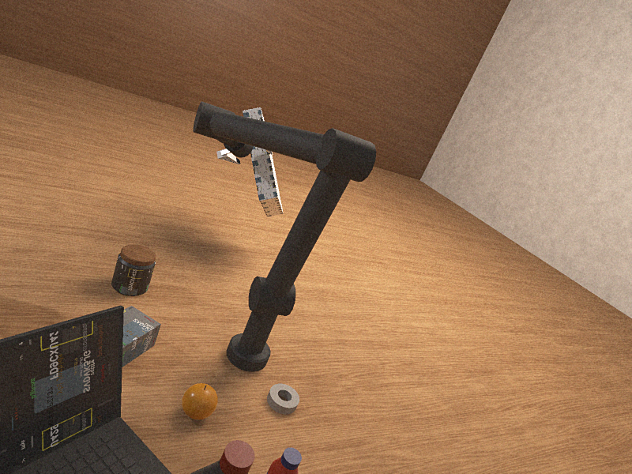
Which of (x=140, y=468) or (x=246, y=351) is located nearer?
(x=140, y=468)

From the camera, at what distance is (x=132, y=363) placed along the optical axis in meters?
0.880

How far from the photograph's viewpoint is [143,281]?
1.059 m

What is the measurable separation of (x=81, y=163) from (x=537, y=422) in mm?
1768

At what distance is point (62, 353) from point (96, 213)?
82.2cm

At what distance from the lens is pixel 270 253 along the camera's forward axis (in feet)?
5.182

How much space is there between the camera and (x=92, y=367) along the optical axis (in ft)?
2.242

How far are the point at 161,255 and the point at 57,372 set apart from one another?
671 mm

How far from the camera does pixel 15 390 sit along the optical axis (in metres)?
0.587

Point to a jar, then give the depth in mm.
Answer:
[133, 270], 1031 mm

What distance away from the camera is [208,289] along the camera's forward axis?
1221mm

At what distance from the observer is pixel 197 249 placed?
1.401 m

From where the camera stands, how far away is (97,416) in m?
0.710

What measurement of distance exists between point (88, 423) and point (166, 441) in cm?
13.3

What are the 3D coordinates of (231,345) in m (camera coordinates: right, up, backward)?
(-0.191, -0.247, -0.995)

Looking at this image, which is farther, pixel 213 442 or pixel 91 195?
pixel 91 195

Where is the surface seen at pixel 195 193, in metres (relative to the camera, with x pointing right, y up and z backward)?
(-0.498, 0.178, -1.812)

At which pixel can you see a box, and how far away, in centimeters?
[265, 173], 129.9 centimeters

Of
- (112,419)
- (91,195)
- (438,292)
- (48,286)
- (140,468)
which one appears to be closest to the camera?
(140,468)
